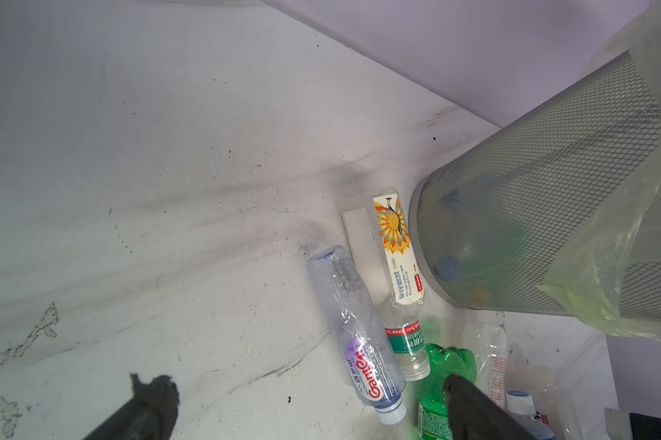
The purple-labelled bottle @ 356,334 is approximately 0.051 m in width.
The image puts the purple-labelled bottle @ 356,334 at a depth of 0.277 m.
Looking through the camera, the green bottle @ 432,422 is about 0.310 m away.
